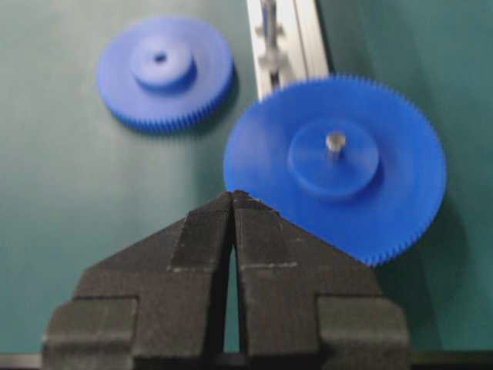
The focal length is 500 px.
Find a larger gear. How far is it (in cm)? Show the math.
Position in the image: (368, 198)
Endpoints: (250, 108), (438, 209)
Apparent span = sqrt((438 - 250)^2 + (209 - 108)^2) = 213 px
Physical span ≈ 14.7 cm
Distance from the camera = focal length * physical span / apparent span = 500 * 14.7 / 213 = 34.5 cm
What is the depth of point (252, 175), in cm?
34.6
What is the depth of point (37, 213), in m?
0.41
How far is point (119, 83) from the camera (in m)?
0.44
